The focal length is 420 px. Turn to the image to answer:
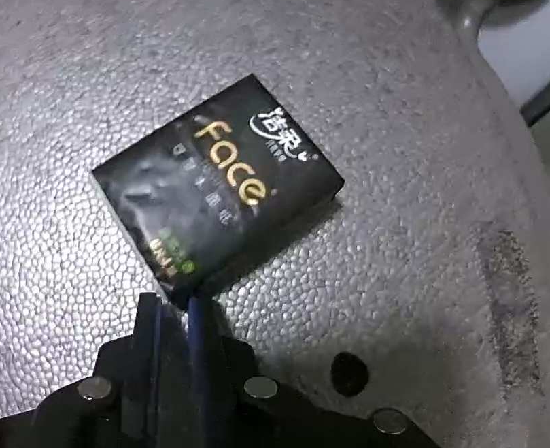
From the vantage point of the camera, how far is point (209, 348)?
0.316 ft

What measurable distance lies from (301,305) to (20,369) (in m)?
0.097

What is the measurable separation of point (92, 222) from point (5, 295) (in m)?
0.041

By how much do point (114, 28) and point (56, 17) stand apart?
3.1cm

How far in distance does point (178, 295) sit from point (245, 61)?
0.094 m

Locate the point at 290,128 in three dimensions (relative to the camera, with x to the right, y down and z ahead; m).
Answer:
(0.005, -0.030, 0.130)

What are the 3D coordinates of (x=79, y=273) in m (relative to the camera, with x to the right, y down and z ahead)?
(-0.064, 0.017, 0.128)

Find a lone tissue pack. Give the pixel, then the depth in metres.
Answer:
(218, 182), 0.121 metres

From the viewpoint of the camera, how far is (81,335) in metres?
0.123

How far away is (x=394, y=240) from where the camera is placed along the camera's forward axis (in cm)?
14.6

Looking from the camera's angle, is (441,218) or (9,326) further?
(441,218)

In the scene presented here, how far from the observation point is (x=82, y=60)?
0.486ft

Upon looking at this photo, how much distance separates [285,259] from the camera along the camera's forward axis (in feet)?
0.457

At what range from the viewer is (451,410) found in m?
0.134

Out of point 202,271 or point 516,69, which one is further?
point 516,69

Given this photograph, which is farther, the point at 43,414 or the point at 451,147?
the point at 451,147

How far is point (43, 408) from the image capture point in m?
0.066

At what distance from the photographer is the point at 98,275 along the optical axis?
0.424ft
